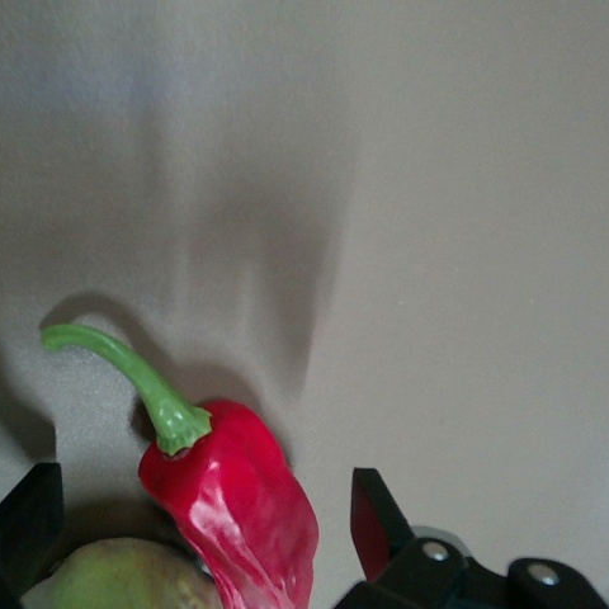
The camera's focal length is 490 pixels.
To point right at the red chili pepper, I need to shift zero centimetres right and two centimetres up.
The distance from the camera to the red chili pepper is thirteen centimetres.
